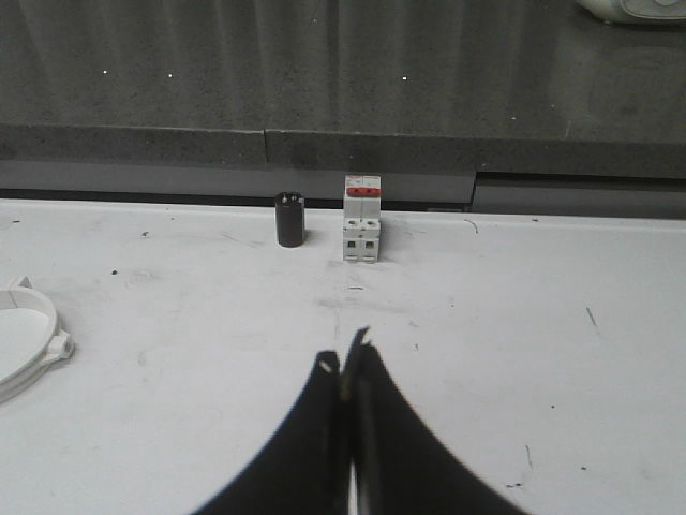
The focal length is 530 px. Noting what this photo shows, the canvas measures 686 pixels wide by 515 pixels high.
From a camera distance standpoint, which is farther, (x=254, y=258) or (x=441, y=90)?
(x=441, y=90)

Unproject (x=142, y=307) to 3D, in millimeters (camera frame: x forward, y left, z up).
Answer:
(476, 177, -56)

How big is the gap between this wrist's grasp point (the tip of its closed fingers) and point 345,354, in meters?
0.319

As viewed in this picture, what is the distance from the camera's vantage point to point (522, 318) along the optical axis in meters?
0.467

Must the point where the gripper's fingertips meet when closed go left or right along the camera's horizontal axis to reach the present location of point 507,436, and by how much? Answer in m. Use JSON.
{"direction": "right", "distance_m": 0.115}

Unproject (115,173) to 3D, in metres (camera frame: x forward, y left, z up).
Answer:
(0.596, 0.252, 0.081)

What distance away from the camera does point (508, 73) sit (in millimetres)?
687

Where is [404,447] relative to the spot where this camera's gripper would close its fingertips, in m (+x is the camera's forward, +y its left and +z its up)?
(-0.041, -0.006, 0.003)

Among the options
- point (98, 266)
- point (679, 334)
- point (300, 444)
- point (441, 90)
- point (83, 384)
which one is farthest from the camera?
point (441, 90)

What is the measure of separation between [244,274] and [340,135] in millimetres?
171

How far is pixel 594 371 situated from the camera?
0.421 metres

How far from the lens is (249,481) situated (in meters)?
0.068

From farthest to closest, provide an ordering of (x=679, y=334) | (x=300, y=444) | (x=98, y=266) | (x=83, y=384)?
(x=98, y=266) > (x=679, y=334) > (x=83, y=384) > (x=300, y=444)

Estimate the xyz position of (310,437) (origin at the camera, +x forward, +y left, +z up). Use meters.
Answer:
(0.078, 0.004, -0.028)

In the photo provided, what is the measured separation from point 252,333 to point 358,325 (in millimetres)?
92

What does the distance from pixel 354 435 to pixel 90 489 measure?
322 millimetres

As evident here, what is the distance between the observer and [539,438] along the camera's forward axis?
1.223ft

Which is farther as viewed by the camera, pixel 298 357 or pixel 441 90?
pixel 441 90

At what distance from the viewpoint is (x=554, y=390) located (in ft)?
1.331

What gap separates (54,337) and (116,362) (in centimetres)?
5.3

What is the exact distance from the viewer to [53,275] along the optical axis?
1.678ft

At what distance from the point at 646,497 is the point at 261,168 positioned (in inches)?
17.83

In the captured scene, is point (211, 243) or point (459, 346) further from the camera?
point (211, 243)

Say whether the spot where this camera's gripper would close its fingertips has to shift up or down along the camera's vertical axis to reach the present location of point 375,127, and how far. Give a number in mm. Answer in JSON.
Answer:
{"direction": "up", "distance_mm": 156}

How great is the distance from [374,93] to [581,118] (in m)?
0.230

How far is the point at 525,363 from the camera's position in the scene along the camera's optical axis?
427 mm

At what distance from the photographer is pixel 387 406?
0.087 m
